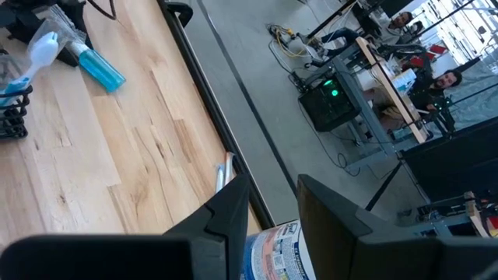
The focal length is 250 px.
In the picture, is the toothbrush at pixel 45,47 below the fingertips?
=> no
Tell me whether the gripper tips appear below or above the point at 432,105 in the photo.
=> below
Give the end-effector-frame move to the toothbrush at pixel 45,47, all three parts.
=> left: 17.0 cm, then up: 5.6 cm, then forward: 11.3 cm
